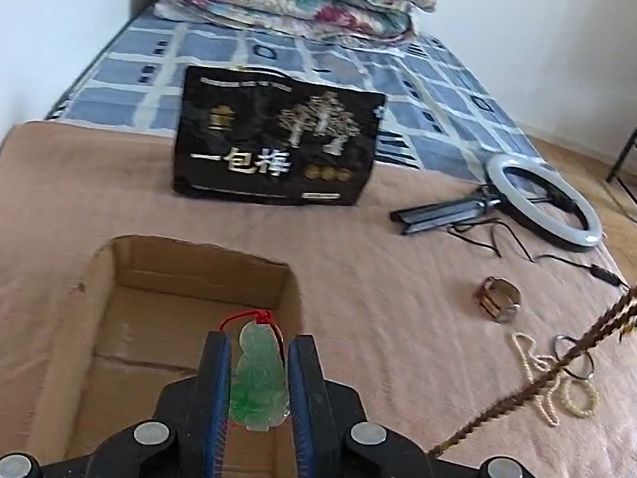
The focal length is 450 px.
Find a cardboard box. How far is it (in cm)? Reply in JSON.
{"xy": [147, 301], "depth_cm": 39.7}
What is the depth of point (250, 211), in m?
0.524
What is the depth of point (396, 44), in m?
1.111
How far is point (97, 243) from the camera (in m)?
0.441
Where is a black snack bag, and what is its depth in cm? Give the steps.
Location: (256, 136)
Endpoints: (272, 203), (284, 76)
Apparent span = √((284 − 272)² + (203 − 76)²) = 128 px
Physical span ≈ 14.9 cm
Depth = focal length × physical span ÷ apparent span = 450 × 14.9 ÷ 128 = 52.4 cm
